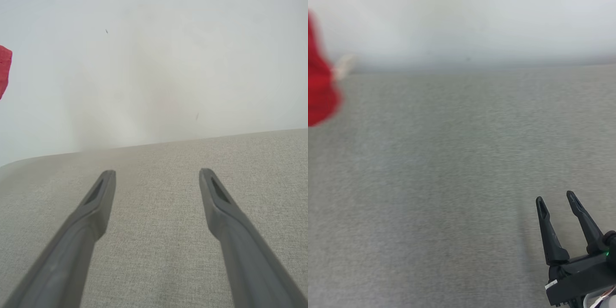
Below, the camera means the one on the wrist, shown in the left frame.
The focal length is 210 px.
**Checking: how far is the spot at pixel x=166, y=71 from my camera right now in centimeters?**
About 53.6 centimetres from the camera.

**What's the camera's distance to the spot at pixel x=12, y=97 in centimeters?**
Around 71.3 centimetres.

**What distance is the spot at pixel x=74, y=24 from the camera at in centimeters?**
55.2 centimetres, roughly.

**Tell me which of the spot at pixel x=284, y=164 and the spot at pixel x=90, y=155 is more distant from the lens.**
That's the spot at pixel x=90, y=155.

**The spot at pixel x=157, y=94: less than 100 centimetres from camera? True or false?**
True

